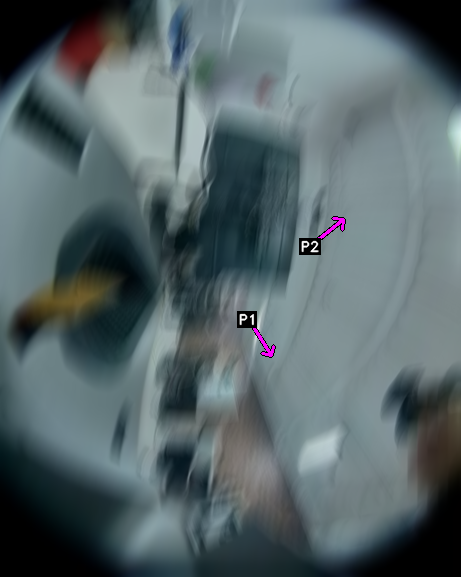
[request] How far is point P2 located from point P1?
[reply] About 3.88 m
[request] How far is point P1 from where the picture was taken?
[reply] About 3.85 m
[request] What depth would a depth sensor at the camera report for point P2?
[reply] About 1.61 m
